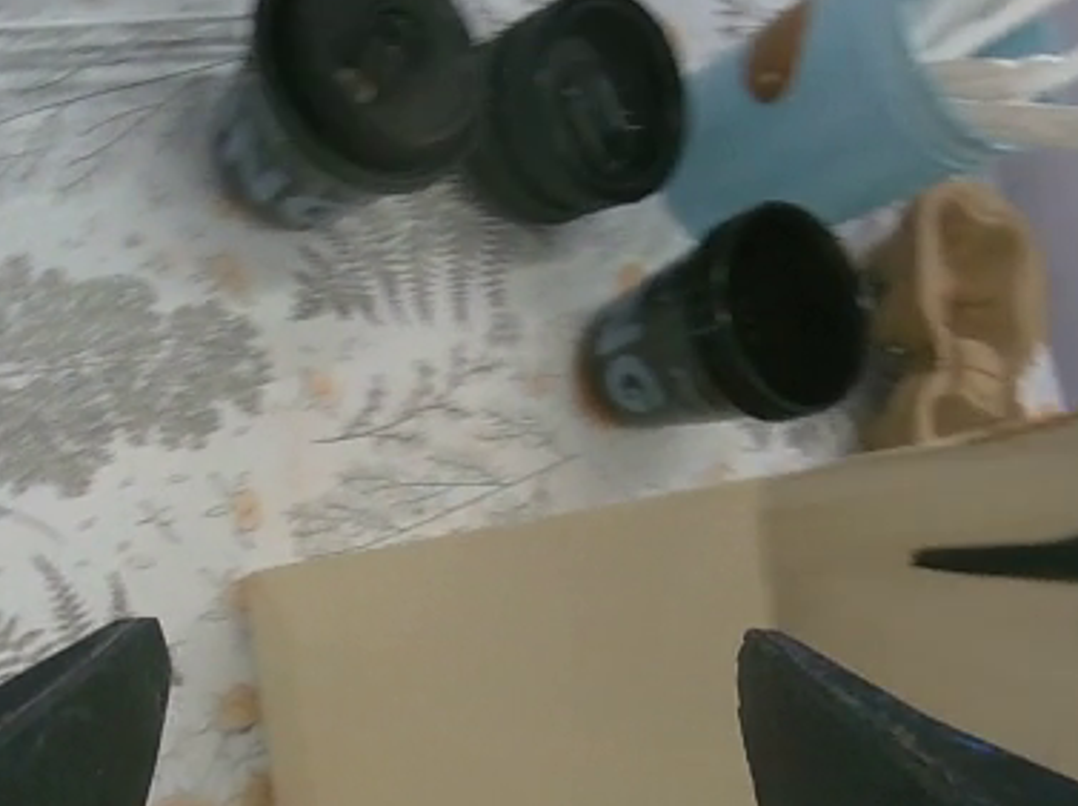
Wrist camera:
(1) Suppose the ringed black lid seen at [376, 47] is centered in the frame; which way should the camera turn to center the black cup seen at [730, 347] instead, left or right?
Solution: Right.
(2) Which would be the incorrect pick if the instruction was 'take the one on the left in this view', the black cup or the ringed black lid?
Solution: The black cup.
(3) If the image is revealed gradually from the bottom up, which of the black cup or the ringed black lid appears first?
Solution: The black cup.
